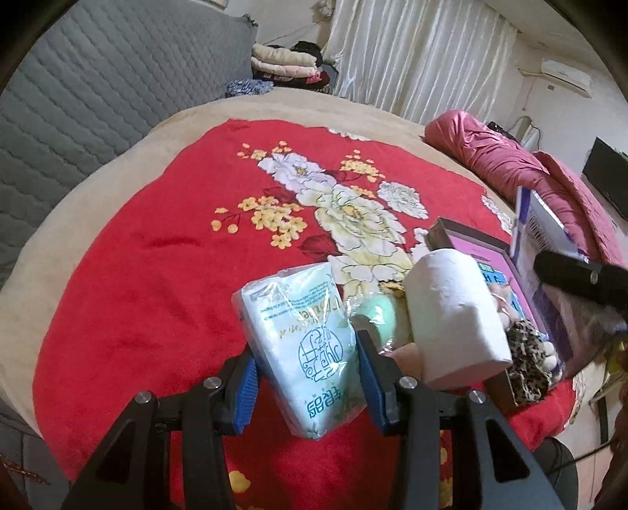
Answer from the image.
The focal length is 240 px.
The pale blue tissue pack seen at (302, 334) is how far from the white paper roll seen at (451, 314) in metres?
0.143 m

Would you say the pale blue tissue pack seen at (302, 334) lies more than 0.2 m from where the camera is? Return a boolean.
false

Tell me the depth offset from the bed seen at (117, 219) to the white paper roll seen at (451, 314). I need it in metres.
-0.059 m

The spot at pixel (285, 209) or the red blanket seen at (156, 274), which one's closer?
the red blanket seen at (156, 274)

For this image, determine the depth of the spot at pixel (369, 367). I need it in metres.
0.088 m

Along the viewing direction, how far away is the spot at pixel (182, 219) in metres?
0.265 m

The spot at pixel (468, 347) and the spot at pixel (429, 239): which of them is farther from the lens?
the spot at pixel (429, 239)

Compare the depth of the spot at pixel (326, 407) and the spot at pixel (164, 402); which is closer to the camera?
the spot at pixel (164, 402)

